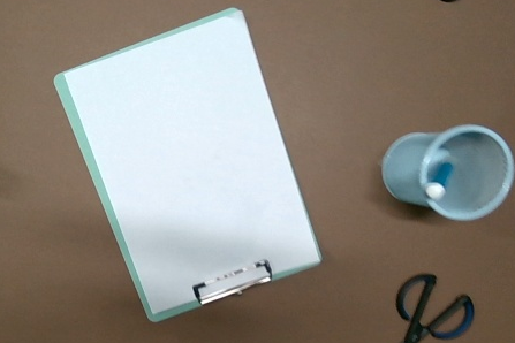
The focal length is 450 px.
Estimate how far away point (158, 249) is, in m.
0.529
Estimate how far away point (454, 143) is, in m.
0.468
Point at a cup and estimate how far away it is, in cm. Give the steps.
Position in the image: (470, 154)
Edges: (442, 132), (456, 219)
Size in the image = √((456 - 442)² + (219 - 132)²) = 88 px
True size ≈ 8.7 cm
Distance from the camera = focal length · true size / size in the image = 450 · 8.7 / 88 = 44.5 cm
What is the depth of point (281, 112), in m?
0.508
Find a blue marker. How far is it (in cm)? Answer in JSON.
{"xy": [434, 189], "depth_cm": 40.8}
